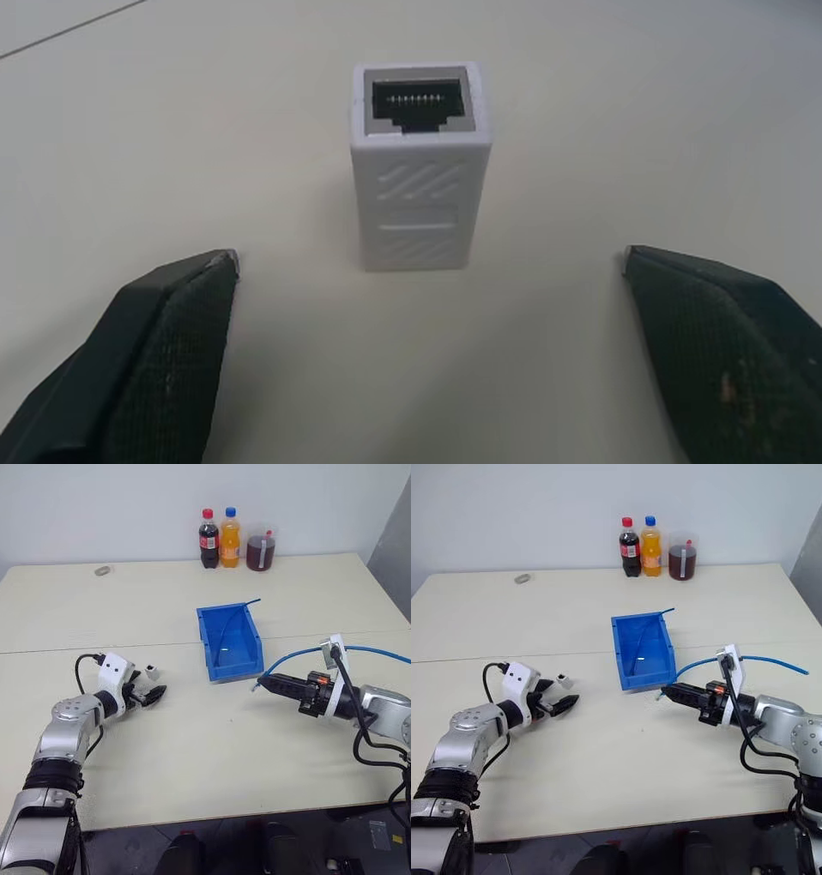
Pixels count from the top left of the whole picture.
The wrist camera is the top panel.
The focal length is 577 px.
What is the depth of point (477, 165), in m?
0.090
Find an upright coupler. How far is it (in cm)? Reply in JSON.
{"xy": [418, 168], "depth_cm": 9.0}
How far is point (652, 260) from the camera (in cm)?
9.2
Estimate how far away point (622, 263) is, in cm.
11.1
